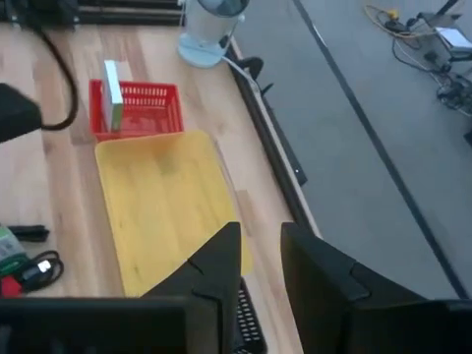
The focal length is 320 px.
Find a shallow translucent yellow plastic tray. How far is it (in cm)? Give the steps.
Pixel: (163, 181)
Opposite edges: (110, 221), (229, 196)
Apparent span = √((229 - 110)² + (221 - 196)²) = 122 px
Real span ≈ 20.9 cm
Depth = focal length · real span / apparent span = 320 · 20.9 / 122 = 54.8 cm
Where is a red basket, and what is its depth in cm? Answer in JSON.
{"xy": [152, 113], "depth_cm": 62.3}
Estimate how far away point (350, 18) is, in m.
2.666
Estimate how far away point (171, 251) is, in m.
0.518
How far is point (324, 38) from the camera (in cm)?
242.6
